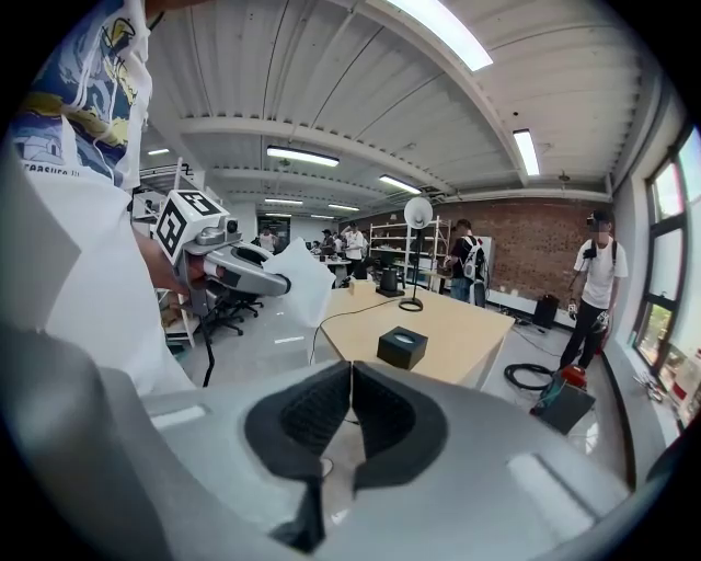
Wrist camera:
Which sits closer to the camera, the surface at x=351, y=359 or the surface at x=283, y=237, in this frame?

surface at x=351, y=359

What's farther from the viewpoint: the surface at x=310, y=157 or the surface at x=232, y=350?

surface at x=310, y=157

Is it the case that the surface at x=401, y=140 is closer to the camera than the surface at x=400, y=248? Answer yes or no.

yes

